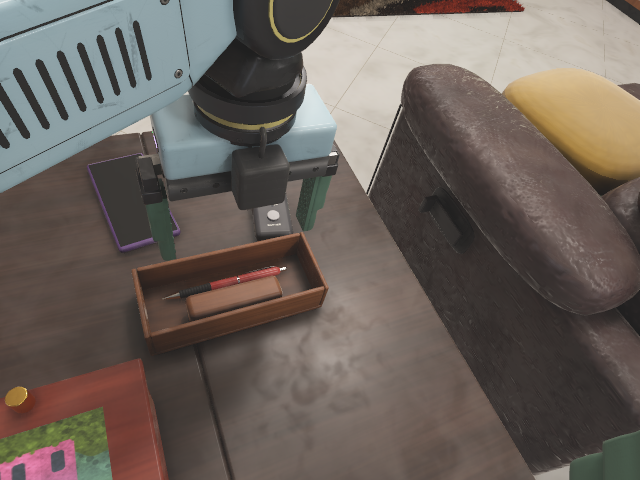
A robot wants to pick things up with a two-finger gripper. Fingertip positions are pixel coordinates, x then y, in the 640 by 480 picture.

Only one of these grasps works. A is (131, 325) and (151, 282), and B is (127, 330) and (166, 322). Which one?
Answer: B

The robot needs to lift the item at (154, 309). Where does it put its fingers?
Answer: [[121, 304], [203, 303]]

